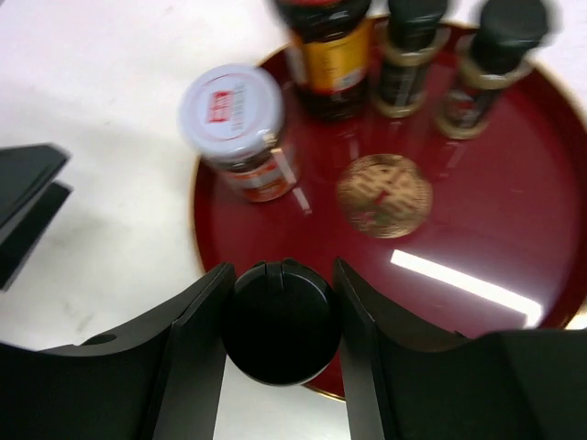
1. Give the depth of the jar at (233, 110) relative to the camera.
21.2 cm.
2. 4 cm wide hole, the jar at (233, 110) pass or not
No.
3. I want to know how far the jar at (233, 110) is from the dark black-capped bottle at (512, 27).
15.8 cm.
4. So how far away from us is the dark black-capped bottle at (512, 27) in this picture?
18.9 cm.
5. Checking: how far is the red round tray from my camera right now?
26.1 cm.
